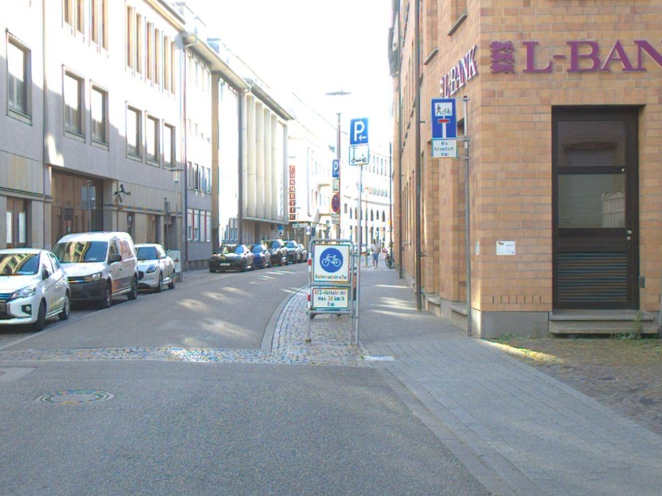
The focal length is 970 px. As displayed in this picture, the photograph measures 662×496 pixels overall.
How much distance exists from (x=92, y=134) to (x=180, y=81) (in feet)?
50.7

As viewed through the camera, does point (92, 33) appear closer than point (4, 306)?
No

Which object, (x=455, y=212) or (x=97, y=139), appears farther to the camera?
(x=97, y=139)

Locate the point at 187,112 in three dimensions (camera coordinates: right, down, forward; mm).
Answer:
(-7597, -6829, 50597)

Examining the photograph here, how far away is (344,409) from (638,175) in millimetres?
8978

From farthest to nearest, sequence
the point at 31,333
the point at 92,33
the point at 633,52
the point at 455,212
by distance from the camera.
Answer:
the point at 92,33, the point at 455,212, the point at 31,333, the point at 633,52

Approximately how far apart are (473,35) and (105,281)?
10928 millimetres

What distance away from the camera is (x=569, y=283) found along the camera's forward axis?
53.2ft

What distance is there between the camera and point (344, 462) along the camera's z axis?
22.4 ft

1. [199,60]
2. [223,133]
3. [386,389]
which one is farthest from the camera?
[223,133]

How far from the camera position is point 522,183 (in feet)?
51.8

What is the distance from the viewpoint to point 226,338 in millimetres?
15584

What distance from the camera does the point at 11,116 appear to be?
26.6 metres

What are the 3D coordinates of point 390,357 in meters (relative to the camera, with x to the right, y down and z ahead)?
(0.84, 1.49, 13.92)

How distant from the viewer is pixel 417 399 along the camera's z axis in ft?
32.9

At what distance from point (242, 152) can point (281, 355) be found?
5386 centimetres

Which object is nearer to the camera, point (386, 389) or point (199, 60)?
point (386, 389)

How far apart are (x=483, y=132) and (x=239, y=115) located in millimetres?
51767

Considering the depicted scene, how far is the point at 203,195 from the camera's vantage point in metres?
54.9

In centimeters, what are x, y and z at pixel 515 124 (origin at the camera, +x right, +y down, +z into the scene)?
(293, -188, 1574)

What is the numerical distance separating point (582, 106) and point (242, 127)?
51.8m

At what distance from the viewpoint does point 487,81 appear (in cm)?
1574

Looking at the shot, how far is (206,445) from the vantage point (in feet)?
24.5
